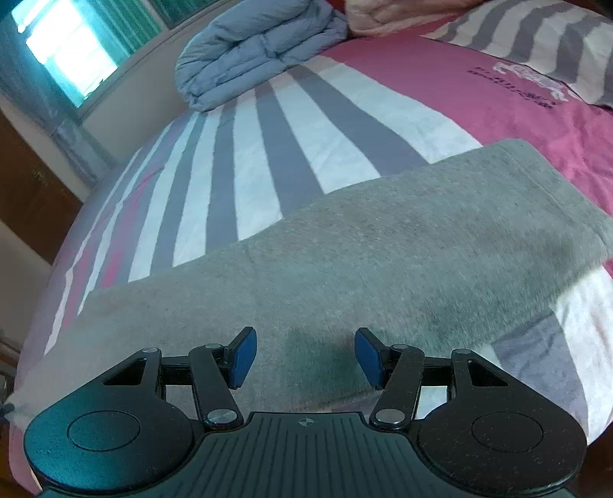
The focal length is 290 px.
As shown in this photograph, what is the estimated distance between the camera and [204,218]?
34.9cm

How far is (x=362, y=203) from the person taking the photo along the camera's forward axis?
0.230 meters

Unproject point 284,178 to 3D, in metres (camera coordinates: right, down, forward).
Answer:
(-0.027, -0.099, 0.312)

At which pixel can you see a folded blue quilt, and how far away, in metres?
(252, 50), 0.640 metres

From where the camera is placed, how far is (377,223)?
0.212 metres

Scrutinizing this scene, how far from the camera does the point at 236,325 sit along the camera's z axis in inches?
8.66

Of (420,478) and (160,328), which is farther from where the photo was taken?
(160,328)

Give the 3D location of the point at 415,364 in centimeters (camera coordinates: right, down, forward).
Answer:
(3.3, 3.0, 8.2)

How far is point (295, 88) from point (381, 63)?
18.2cm

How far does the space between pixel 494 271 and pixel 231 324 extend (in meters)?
0.194

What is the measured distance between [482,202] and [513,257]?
0.168 ft

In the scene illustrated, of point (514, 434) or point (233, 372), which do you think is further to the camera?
point (233, 372)

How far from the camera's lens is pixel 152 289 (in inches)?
11.88

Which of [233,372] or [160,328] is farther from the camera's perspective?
[160,328]

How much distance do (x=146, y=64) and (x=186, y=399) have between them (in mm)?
1806

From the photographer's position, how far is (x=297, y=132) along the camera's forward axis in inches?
14.57

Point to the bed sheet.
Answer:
(267, 138)

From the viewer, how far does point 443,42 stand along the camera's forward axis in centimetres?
41.2

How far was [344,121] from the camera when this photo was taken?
0.335 m
